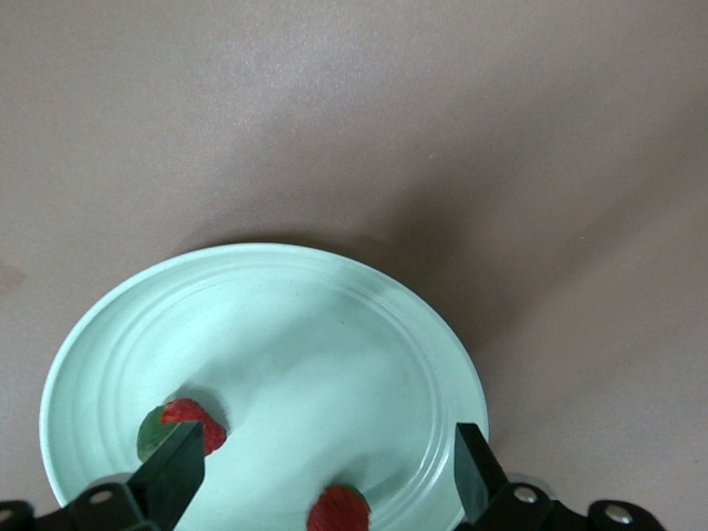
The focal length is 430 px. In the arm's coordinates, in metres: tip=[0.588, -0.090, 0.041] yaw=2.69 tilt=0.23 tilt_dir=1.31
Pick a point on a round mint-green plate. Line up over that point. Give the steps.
Round mint-green plate: pixel (337, 378)
Going straight down, the gripper lands at: (331, 373)
Gap right in the picture: about 0.003 m
Gap up in the picture: about -0.004 m
Picture right, in the arm's axes = (cos(yaw), sin(yaw)) = (cos(2.69), sin(2.69)) = (-0.900, 0.436)
Picture up, in the arm's axes = (-sin(yaw), cos(yaw)) = (-0.436, -0.900)
Move = gap right * picture right + gap up * picture up = 0.003 * (-0.900, 0.436) + (-0.004) * (-0.436, -0.900) = (-0.001, 0.005) m
New position = tip + move = (0.588, -0.090) + (-0.001, 0.005) = (0.587, -0.085) m
Length of the move = sqrt((-0.001)^2 + 0.005^2) = 0.005 m
Lined up to begin with (within 0.02 m)? 0.005 < 0.02, so yes
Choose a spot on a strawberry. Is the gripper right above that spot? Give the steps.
Strawberry: pixel (340, 509)
Going straight down, the gripper lands at: (331, 373)
Gap right in the picture: about 0.002 m
Gap up in the picture: about -0.070 m
Picture right, in the arm's axes = (cos(yaw), sin(yaw)) = (cos(2.69), sin(2.69)) = (-0.900, 0.436)
Picture up, in the arm's axes = (-sin(yaw), cos(yaw)) = (-0.436, -0.900)
Move = gap right * picture right + gap up * picture up = 0.002 * (-0.900, 0.436) + (-0.070) * (-0.436, -0.900) = (0.029, 0.064) m
New position = tip + move = (0.588, -0.090) + (0.029, 0.064) = (0.617, -0.026) m
Length of the move = sqrt(0.029^2 + 0.064^2) = 0.070 m
Lined up (within 0.02 m)? 0.070 >= 0.02, so no
